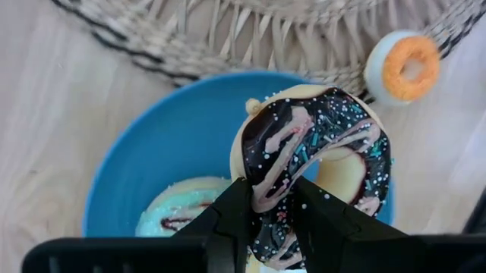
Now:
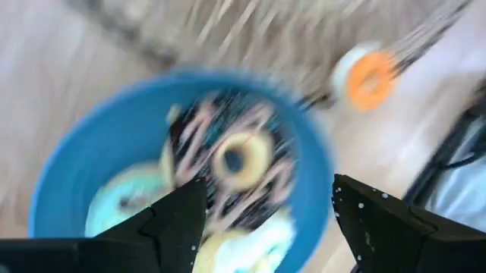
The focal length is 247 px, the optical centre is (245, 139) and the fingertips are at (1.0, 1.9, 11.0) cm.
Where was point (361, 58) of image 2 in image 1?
[397, 44]
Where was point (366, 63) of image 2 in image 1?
[404, 48]
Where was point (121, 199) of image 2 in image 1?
[162, 220]
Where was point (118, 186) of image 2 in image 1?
[159, 206]
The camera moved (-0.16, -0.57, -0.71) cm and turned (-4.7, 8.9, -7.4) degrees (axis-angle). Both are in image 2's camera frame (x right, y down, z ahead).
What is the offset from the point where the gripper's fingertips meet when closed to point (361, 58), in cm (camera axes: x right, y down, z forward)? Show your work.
Same point in image 1: (397, 44)
Lens distortion: small
Corrected for the turn = (397, 44) rotated by (4.7, -8.9, 7.4) degrees = (363, 46)
Disparity in y = 46 - 58 = -12 px
Pixels from centre = 46 - 139 = -93 px
Depth = (focal length * move down - pixels from centre * move ahead) / disparity = (247 * (-0.57) - (-93) * (-0.71)) / (-12) = (-140.79 - 66.03) / (-12) = -206.82 / (-12) = 17.2 cm
Right of the camera = (x - centre x) * depth / focal length = (361 - 245) * 17.2 / 247 = 8.1 cm
Down from the camera = (y - centre y) * depth / focal length = (58 - 139) * 17.2 / 247 = -5.6 cm
From the fingertips = (right, down, depth) - fingertips = (8.1, -5.6, 17.2) - (1.0, 1.9, 11.0) = (7.1, -7.5, 6.2) cm
Would closing now pinch that exact spot? no
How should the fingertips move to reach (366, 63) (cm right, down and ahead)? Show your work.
Same point in image 1: (404, 48)
Lens distortion: small
Corrected for the turn = (404, 48) rotated by (4.7, -8.9, 7.4) degrees = (369, 51)
Disparity in y = 51 - 63 = -12 px
Pixels from centre = 51 - 139 = -88 px
Depth = (focal length * move down - pixels from centre * move ahead) / disparity = (247 * (-0.57) - (-88) * (-0.71)) / (-12) = (-140.79 - 62.48) / (-12) = -203.27 / (-12) = 16.9 cm
Right of the camera = (x - centre x) * depth / focal length = (366 - 245) * 16.9 / 247 = 8.3 cm
Down from the camera = (y - centre y) * depth / focal length = (63 - 139) * 16.9 / 247 = -5.2 cm
From the fingertips = (right, down, depth) - fingertips = (8.3, -5.2, 16.9) - (1.0, 1.9, 11.0) = (7.3, -7.1, 5.9) cm
Would closing now pinch that exact spot? no
